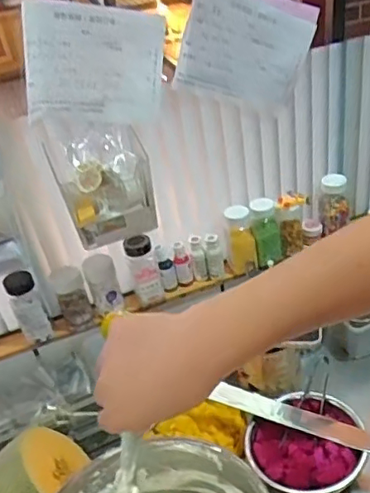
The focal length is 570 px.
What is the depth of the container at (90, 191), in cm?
71.9
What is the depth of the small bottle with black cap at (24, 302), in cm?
78.7
